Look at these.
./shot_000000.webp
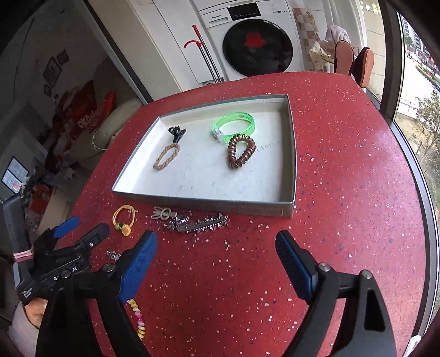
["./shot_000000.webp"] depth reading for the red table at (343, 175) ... 6.7 inches
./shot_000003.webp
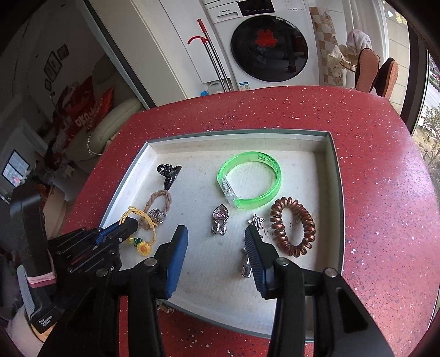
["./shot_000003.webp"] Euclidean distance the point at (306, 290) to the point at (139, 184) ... 11.0 inches
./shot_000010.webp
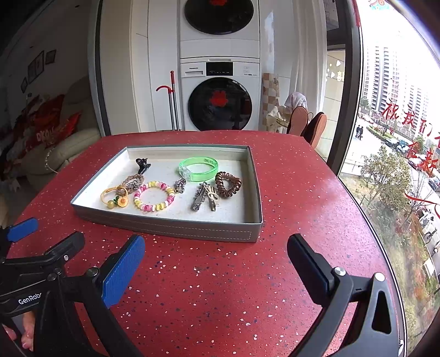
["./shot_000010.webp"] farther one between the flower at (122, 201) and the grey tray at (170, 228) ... the flower
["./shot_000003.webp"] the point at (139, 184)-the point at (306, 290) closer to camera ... the point at (306, 290)
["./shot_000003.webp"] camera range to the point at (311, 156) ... 7.4 inches
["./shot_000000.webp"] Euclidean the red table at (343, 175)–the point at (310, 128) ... 4.1 inches
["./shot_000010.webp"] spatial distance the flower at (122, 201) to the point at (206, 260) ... 6.4 inches
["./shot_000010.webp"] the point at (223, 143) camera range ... 17.4 inches
